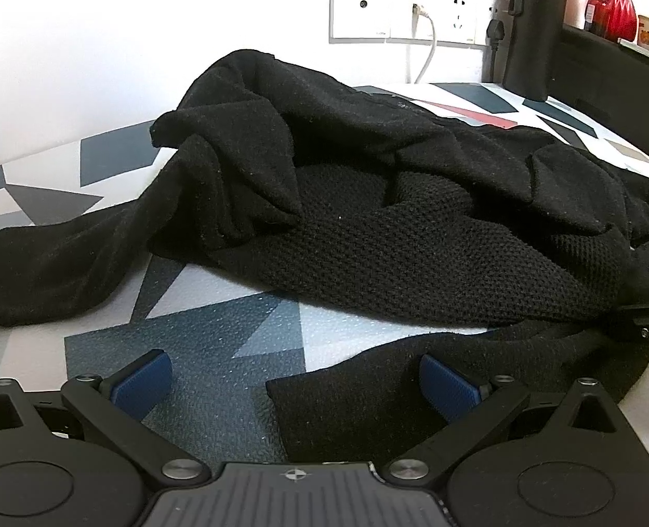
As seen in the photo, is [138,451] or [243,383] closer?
[138,451]

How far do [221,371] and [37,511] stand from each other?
11.5cm

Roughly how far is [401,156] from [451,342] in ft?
0.353

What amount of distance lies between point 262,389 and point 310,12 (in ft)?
1.351

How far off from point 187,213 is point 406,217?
104mm

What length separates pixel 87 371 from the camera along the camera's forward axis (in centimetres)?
14.4

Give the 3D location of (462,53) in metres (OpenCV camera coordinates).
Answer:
(0.221, -0.325, 0.512)

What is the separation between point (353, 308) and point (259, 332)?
4.4 cm

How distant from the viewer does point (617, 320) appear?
0.161 meters

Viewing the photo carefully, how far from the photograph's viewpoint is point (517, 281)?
175 millimetres

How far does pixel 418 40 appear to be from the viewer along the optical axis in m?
0.464

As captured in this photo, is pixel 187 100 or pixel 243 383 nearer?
pixel 243 383

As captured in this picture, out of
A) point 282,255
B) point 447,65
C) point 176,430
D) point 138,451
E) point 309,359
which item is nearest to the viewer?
point 138,451

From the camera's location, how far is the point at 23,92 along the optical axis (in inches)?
10.78

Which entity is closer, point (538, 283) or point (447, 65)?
point (538, 283)

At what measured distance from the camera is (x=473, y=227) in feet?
0.627

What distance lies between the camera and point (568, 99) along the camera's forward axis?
0.545 meters

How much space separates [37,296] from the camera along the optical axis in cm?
16.4

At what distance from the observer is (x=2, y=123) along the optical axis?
27.7 cm

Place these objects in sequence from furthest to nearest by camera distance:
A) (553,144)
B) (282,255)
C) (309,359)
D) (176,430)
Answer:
(553,144) → (282,255) → (309,359) → (176,430)

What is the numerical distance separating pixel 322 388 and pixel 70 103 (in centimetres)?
37.6

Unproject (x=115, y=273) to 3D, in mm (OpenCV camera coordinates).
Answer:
(-97, 5, 162)

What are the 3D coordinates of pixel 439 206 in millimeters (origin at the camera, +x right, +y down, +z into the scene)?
(59, -28, 189)
